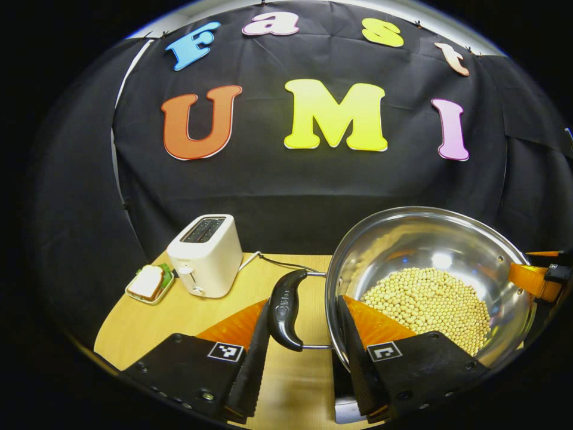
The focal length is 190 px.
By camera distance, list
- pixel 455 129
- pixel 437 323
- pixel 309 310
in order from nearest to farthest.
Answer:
pixel 437 323 < pixel 309 310 < pixel 455 129

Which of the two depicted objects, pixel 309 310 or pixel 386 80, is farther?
pixel 386 80

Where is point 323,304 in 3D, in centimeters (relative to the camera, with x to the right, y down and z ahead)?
(8.1, 23.7, 39.4)

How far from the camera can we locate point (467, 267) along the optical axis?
6.54 inches

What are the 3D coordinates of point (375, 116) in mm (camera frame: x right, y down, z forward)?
(296, -393, 528)

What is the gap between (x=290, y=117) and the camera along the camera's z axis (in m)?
0.559

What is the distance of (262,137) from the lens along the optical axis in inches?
22.87

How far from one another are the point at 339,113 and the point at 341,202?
1.168ft

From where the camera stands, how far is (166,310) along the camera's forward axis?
0.355 m

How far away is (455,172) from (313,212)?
1.975 ft

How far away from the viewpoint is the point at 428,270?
0.193 metres

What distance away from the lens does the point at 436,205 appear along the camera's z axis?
1.855ft

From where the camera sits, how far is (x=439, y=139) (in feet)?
1.598

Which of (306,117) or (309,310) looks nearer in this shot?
(309,310)

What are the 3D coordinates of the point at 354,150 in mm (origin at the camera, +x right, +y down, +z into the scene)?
(222, -251, 580)

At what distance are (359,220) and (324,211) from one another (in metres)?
0.134

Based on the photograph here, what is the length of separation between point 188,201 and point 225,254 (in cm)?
33.8

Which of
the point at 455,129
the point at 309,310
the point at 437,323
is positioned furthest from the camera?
the point at 455,129

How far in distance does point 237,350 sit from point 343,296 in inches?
3.86

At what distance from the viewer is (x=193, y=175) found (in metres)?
0.615

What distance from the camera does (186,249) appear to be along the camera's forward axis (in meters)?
0.367

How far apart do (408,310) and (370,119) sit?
0.644 meters

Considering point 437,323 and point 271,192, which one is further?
point 271,192
